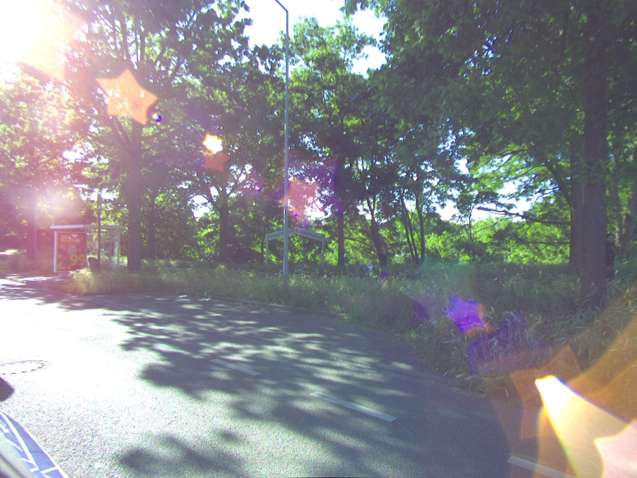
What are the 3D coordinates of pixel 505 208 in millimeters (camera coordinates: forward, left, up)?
(21236, -10157, 1627)

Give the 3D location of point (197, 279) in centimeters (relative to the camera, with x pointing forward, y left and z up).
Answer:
(1329, 398, -130)

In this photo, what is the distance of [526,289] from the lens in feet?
21.9

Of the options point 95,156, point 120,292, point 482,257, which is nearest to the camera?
point 120,292

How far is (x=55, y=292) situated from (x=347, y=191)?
432 inches

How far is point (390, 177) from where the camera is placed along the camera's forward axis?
1630 centimetres

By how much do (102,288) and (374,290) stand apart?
9.61 meters

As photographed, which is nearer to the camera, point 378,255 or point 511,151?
point 511,151

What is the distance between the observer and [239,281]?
12.9 metres

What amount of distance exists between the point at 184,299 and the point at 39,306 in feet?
11.8

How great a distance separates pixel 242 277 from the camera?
1290 cm

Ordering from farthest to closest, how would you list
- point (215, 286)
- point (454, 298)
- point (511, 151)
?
point (511, 151), point (215, 286), point (454, 298)

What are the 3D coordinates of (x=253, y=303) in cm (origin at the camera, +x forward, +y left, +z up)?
(1004, 161, -157)

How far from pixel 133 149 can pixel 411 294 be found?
12188 mm

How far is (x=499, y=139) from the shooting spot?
8021 millimetres

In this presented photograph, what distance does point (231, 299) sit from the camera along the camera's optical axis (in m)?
10.9

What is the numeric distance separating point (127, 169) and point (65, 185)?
9.28 metres

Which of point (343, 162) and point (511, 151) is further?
point (511, 151)

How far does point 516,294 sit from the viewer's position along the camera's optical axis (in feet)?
21.5

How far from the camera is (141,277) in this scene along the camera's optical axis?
13.4 m

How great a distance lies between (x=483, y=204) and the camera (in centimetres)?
2316

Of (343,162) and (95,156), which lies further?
(95,156)

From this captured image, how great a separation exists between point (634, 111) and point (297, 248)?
92.9ft
